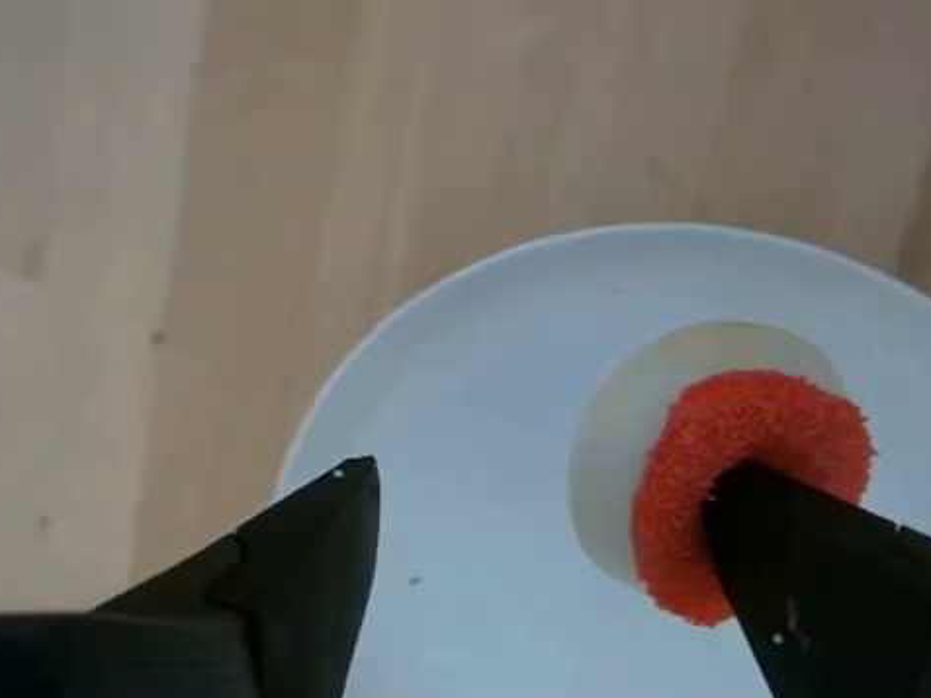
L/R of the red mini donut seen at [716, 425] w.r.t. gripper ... Right
